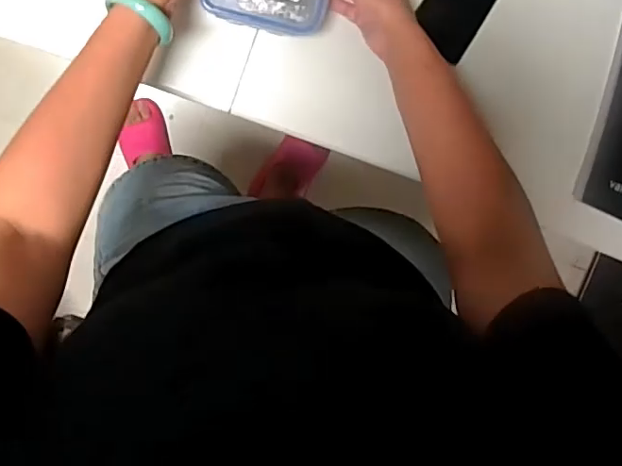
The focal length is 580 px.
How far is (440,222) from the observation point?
0.48 meters

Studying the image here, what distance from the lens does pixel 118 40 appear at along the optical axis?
1.357 ft

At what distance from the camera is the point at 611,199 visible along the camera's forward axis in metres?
0.74

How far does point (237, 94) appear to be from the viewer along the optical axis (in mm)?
620

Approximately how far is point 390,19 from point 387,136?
18.6 cm

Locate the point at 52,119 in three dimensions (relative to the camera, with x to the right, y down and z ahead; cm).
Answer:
(-18.2, -7.9, 37.5)

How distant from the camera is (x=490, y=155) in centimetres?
45.9

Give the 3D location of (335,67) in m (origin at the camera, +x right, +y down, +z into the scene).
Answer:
(0.030, -0.183, 0.629)

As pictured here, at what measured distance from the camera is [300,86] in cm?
62.7

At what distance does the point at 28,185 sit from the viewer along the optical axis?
0.35m

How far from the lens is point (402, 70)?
1.632 ft

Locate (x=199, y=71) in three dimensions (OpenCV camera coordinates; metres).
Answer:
(-0.120, -0.175, 0.604)

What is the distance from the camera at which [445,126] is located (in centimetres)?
46.7

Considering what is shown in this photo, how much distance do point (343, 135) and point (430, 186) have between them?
19.9 centimetres
